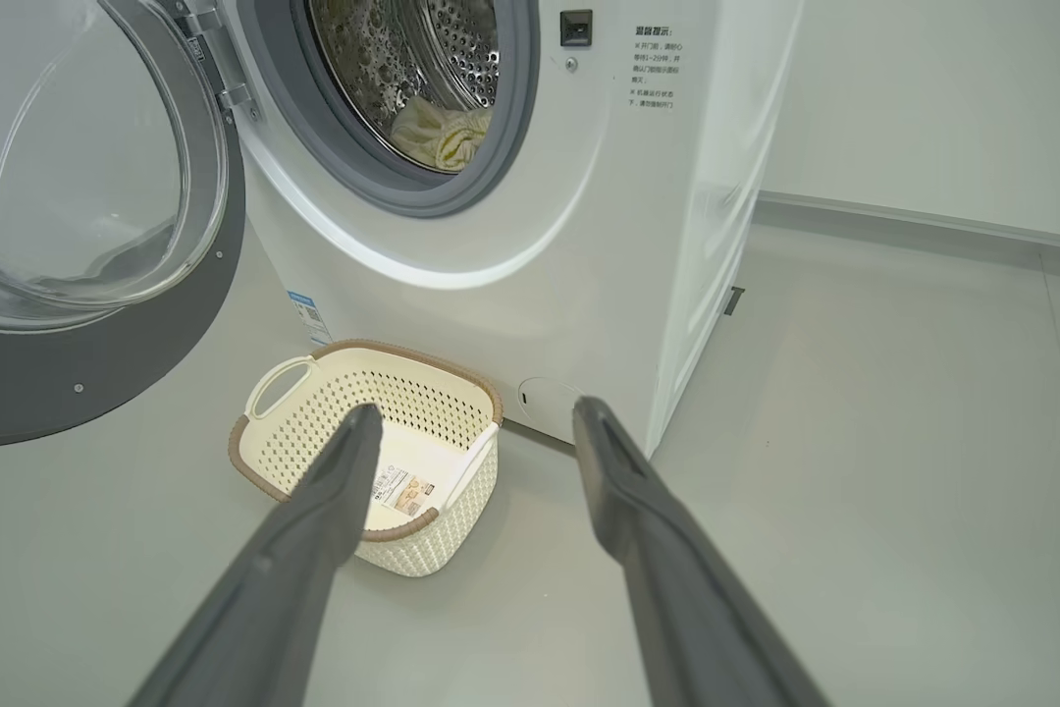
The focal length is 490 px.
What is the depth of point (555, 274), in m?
0.440
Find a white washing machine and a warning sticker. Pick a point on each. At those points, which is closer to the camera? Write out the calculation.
White washing machine: pixel (495, 183), depth ≈ 43.5 cm
Warning sticker: pixel (657, 47), depth ≈ 28.1 cm
Comparison: 28.1 < 43.5
Closer to the camera: warning sticker
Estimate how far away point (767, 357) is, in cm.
70.5
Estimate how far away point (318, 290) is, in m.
0.705
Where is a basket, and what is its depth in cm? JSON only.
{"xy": [438, 404], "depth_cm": 62.5}
